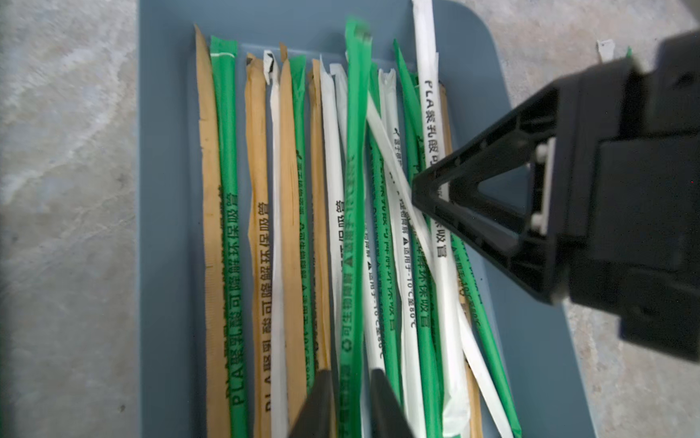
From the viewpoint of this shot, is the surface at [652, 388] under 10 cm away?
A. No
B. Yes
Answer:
A.
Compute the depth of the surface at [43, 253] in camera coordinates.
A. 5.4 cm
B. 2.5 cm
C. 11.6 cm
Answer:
C.
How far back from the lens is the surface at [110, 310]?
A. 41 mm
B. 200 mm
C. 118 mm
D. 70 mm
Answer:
C.
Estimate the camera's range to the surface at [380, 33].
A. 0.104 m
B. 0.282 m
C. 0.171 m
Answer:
C.
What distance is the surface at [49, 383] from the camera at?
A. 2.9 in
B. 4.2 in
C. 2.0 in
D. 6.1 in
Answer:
B.
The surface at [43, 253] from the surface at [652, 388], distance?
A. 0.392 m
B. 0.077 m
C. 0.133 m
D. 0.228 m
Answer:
A.
